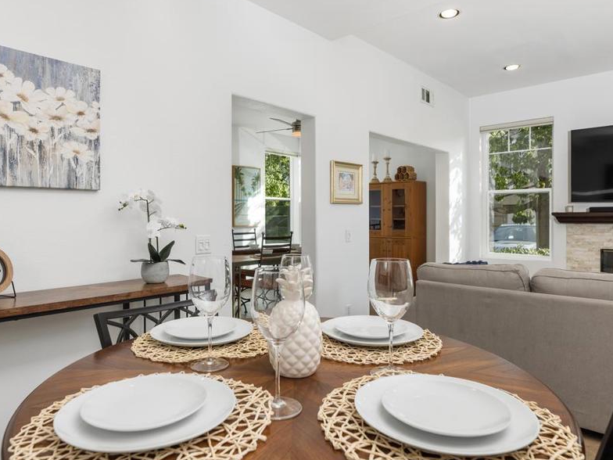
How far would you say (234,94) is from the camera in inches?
108

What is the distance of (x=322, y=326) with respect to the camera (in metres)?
1.31

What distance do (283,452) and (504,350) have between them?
205cm

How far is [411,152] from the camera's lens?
255 inches

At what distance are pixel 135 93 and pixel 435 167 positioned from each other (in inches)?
184

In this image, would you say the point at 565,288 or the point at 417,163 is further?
the point at 417,163

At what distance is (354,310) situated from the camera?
12.4 feet

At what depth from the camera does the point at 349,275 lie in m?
3.75

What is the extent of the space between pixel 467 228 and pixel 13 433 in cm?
581

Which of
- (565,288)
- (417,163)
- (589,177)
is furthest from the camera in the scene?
(417,163)

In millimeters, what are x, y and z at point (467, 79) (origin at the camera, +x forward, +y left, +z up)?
(5107, -1954, 1829)

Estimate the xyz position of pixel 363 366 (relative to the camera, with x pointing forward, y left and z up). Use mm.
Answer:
(1057, -142, -338)

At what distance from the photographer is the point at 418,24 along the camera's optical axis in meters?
3.61

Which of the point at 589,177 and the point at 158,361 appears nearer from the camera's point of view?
the point at 158,361

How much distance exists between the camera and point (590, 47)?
164 inches

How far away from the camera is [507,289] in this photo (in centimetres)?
240

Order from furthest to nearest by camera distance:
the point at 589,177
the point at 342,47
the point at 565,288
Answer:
the point at 589,177
the point at 342,47
the point at 565,288

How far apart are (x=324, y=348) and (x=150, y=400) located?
1.74 ft

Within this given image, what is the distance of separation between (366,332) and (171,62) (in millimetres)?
1954

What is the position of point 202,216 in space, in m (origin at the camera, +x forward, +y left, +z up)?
(2.56, 0.64, 0.09)

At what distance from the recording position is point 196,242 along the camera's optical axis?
8.25ft

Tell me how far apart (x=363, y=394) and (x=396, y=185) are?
18.2 feet

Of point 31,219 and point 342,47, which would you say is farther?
point 342,47
